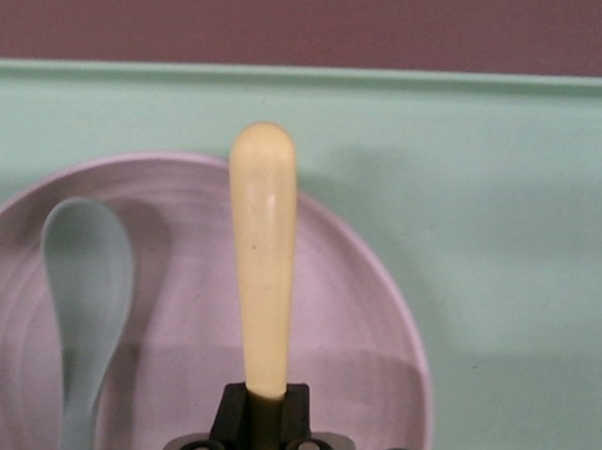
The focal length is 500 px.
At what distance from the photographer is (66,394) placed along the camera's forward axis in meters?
0.194

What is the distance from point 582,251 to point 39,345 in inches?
8.89

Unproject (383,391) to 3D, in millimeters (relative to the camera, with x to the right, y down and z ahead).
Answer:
(33, 67, 200)

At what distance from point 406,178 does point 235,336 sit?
94 millimetres

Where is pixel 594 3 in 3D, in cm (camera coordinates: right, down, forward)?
(11.1, -8.4, 18.7)

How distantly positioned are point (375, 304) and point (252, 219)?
8.1cm

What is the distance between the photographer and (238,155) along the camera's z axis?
125 mm

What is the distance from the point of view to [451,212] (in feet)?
0.641

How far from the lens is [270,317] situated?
0.139 meters

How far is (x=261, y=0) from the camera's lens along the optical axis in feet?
0.639

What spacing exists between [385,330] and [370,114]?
0.084m

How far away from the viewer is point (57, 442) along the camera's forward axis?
0.212m

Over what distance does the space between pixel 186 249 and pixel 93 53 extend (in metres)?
0.088

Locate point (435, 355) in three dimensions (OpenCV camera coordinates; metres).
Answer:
(0.055, 0.053, 0.201)

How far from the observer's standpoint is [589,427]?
7.84 inches

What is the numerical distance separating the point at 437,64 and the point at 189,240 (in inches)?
4.72

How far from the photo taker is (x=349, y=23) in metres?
0.193

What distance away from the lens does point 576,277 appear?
7.66 inches
